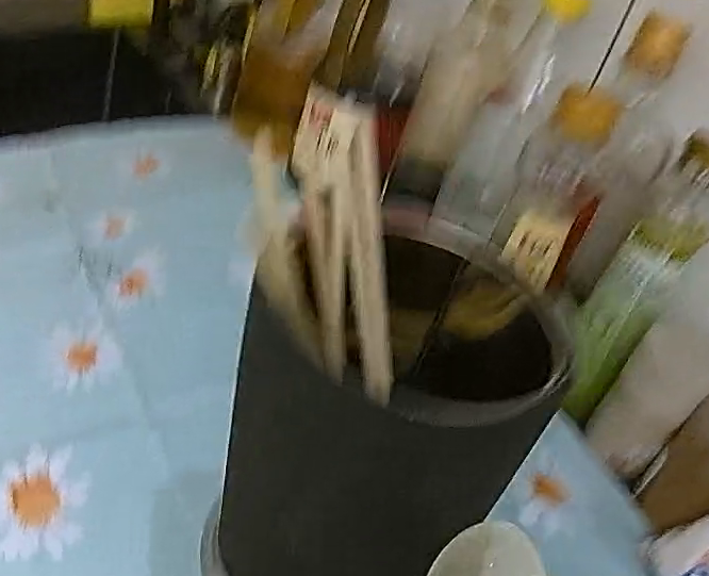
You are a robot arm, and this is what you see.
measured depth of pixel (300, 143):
22.3 inches
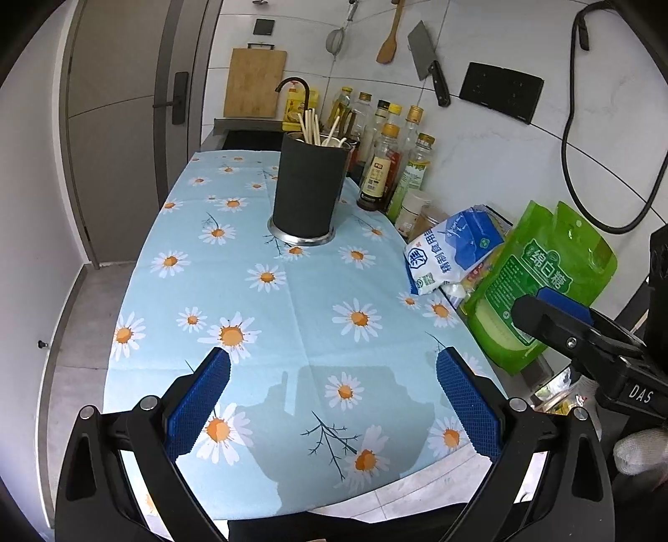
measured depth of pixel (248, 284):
12.7 inches
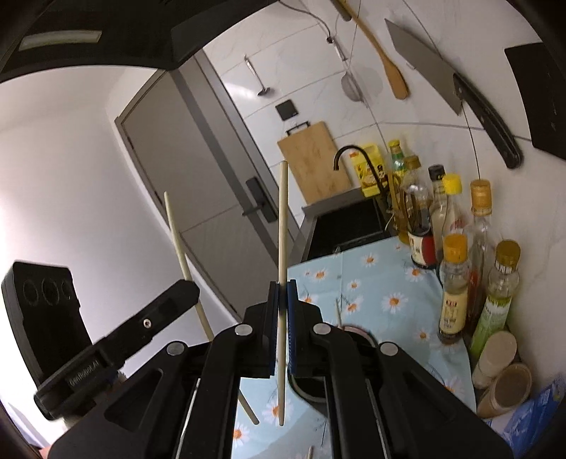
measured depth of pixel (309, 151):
39.3 inches
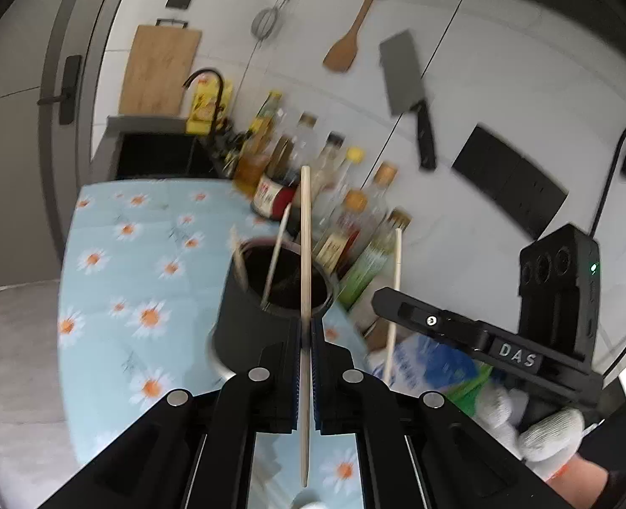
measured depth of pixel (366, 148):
18.7 inches
